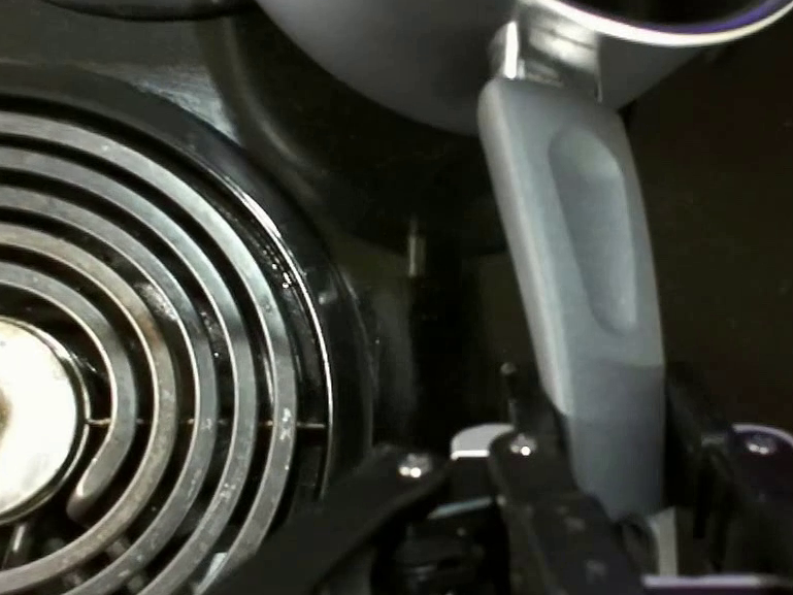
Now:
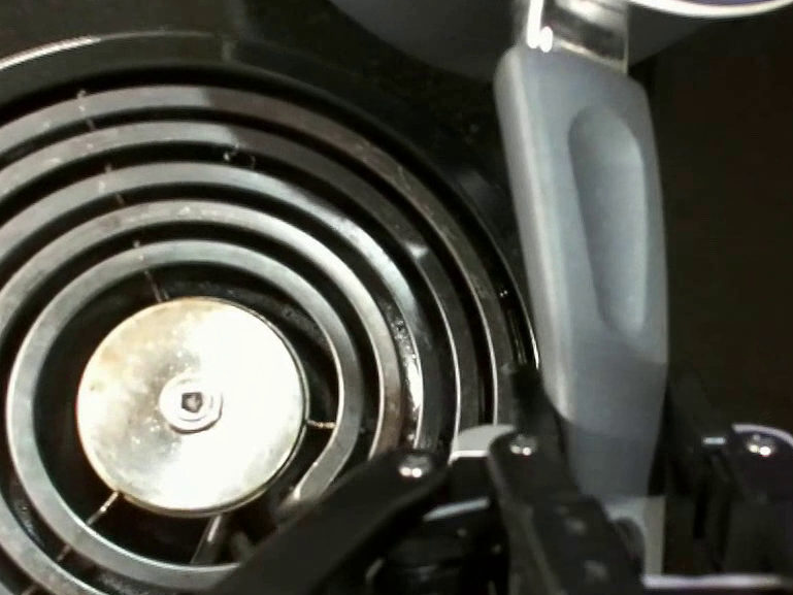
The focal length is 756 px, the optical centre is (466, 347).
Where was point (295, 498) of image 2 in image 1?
[79, 495]
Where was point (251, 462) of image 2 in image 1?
[28, 467]
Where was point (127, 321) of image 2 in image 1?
out of view
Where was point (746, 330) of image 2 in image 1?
hidden
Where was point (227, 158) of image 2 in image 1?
out of view
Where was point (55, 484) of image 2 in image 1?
out of view
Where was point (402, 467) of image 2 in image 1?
on the gripper
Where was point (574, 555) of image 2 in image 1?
on the gripper
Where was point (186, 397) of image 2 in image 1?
out of view
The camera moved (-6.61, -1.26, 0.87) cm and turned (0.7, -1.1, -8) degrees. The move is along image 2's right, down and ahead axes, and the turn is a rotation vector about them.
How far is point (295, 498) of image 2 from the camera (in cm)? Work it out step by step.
In image 1: (79, 495)
Lens distortion: small
Without the rotation = (79, 495) rotated by (-0.7, 1.1, 8) degrees = (79, 449)
Shift in x = 79 - 295 = -216 px
Pixels from centre = 79 - 466 = -387 px
Depth = (focal length * move right - pixels from centre * move ahead) / shift = (756 * (-6.61) - (-387) * 0.87) / (-216) = (-4997.16 - (-336.69)) / (-216) = -4660.47 / (-216) = 21.6 cm
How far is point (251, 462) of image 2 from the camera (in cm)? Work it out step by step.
In image 1: (28, 467)
Lens distortion: small
Without the rotation = (28, 467) rotated by (-0.7, 1.1, 8) degrees = (34, 414)
Shift in x = 34 - 251 = -217 px
Pixels from centre = 34 - 466 = -432 px
Depth = (focal length * move right - pixels from centre * move ahead) / shift = (756 * (-6.61) - (-432) * 0.87) / (-217) = (-4997.16 - (-375.84)) / (-217) = -4621.32 / (-217) = 21.3 cm
